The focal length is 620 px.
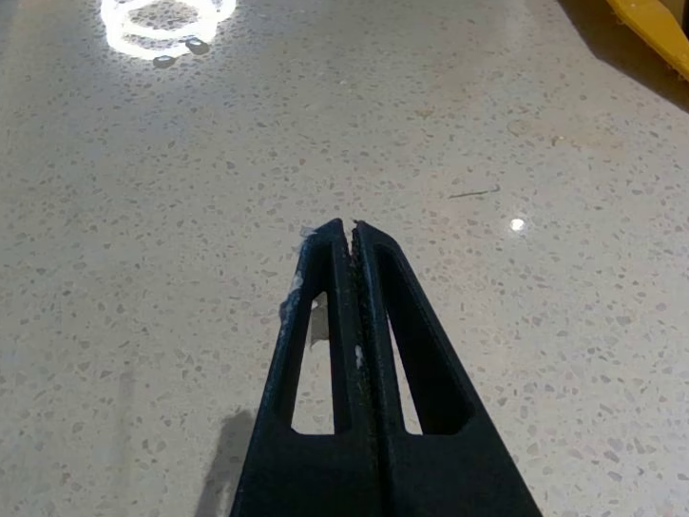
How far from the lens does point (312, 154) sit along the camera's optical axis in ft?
0.988

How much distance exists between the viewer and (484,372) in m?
0.235

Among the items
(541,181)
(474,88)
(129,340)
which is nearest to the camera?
(129,340)

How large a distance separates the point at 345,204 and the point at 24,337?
0.478 ft

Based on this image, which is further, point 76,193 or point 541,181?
point 541,181

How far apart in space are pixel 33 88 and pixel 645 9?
0.329 meters

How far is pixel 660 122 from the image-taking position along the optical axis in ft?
1.082

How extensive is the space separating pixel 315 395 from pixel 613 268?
139 millimetres

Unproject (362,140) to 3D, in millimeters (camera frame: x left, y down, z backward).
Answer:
(-9, -59, -309)

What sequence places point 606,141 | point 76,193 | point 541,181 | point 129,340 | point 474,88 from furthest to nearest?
point 474,88 > point 606,141 > point 541,181 > point 76,193 > point 129,340

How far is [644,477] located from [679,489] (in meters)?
0.011

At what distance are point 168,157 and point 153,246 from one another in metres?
0.056

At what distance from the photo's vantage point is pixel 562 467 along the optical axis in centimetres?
21.5

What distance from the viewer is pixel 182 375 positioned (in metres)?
0.225

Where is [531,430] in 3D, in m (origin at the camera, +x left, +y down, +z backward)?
(-0.066, 0.061, -0.222)

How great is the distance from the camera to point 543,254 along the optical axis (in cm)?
27.1

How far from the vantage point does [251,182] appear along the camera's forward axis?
28.7 cm

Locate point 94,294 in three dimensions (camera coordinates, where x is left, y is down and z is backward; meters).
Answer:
(0.102, 0.014, -0.244)

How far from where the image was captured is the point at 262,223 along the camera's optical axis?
0.892ft

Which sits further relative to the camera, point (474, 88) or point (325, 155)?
point (474, 88)

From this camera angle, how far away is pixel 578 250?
0.897 ft

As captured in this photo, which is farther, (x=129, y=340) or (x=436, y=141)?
(x=436, y=141)

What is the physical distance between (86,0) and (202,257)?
22.3 cm
